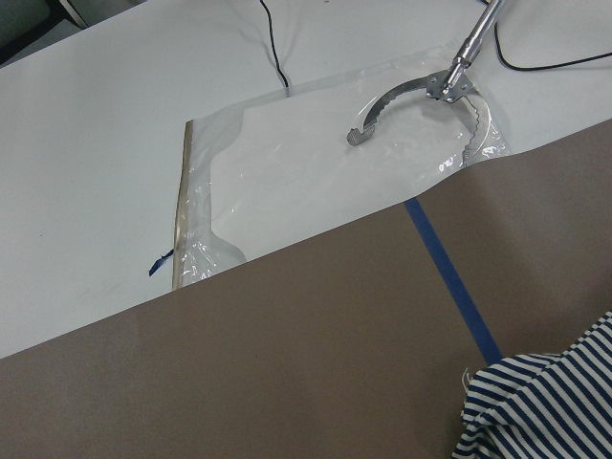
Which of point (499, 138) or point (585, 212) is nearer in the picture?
point (585, 212)

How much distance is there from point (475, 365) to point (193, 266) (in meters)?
0.312

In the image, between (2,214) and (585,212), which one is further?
(2,214)

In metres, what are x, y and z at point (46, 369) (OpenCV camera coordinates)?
(-0.205, 0.109, 0.350)

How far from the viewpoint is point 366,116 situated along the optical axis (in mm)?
529

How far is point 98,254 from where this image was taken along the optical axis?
538 millimetres

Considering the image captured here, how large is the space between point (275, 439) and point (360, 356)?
74mm

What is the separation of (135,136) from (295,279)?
0.421 meters

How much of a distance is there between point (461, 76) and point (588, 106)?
13.3 centimetres

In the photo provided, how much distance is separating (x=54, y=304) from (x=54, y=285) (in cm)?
2.8

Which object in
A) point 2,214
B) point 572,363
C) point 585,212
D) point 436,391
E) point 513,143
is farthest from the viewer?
point 2,214

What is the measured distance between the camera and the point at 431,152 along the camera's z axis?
0.480 meters

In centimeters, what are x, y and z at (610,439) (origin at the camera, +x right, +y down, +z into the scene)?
(15.5, 10.6, 22.5)

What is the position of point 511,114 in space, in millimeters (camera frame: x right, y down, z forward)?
(222, -128, 483)

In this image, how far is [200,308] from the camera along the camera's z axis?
0.340 metres

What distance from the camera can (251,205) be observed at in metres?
0.504

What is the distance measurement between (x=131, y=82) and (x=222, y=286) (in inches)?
19.79

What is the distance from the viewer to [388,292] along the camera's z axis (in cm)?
30.5

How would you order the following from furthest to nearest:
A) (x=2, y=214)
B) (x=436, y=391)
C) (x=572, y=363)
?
(x=2, y=214)
(x=436, y=391)
(x=572, y=363)

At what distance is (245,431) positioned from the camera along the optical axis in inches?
11.23

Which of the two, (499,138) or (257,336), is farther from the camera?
(499,138)

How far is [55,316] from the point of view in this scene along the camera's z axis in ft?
1.662

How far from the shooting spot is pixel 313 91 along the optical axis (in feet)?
1.902
